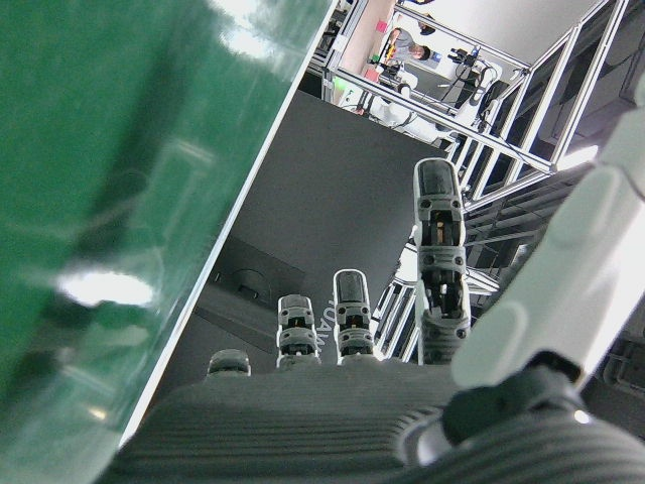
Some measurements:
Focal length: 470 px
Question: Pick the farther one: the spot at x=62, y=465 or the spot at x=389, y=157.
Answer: The more distant is the spot at x=389, y=157.

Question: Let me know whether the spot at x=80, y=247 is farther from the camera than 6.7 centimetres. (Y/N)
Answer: Y

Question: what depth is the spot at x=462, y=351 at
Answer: Maybe 7.4 centimetres.

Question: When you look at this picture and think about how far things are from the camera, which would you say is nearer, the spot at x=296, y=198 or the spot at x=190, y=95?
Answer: The spot at x=190, y=95 is in front.

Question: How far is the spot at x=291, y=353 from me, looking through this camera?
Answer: That's 22.1 centimetres.

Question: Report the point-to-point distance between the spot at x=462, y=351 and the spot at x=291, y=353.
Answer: 15.6 centimetres

